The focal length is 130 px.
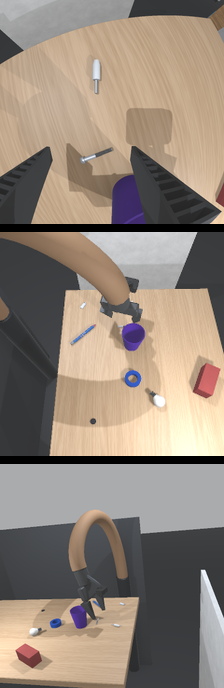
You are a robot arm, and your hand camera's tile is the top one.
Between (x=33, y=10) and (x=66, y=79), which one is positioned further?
(x=33, y=10)

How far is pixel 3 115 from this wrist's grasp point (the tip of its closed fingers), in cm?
14.8

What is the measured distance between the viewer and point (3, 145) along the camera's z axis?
5.75 inches

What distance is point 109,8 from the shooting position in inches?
19.56

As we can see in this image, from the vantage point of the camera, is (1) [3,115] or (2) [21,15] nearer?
(1) [3,115]

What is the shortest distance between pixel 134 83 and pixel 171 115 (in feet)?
0.24

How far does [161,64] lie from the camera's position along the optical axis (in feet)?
0.59

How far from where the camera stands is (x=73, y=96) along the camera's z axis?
6.38 inches

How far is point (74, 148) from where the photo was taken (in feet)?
0.53

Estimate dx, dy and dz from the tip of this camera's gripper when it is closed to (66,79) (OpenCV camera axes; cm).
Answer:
(-3.8, -8.6, 3.7)

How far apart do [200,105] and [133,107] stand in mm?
124

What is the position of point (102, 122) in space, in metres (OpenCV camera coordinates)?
(-0.012, 0.014, 0.167)

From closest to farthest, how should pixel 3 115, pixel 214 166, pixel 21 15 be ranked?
pixel 3 115 → pixel 214 166 → pixel 21 15

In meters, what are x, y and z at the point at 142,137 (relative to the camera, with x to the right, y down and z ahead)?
(0.042, 0.035, 0.174)

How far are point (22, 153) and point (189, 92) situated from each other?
275 mm

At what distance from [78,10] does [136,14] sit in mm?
821

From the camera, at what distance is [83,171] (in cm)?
16.3

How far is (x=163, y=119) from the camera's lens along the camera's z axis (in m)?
0.18

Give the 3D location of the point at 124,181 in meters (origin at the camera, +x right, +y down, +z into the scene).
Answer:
(0.018, 0.092, 0.157)

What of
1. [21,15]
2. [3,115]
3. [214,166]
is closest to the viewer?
[3,115]

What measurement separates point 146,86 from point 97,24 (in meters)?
0.12

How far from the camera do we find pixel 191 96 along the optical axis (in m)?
0.19

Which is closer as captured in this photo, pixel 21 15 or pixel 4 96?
pixel 4 96

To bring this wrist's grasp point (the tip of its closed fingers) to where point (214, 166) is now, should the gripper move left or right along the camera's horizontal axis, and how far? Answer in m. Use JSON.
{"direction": "right", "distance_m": 0.239}

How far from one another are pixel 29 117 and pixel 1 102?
58 mm

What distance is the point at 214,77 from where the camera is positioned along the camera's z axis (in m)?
0.20
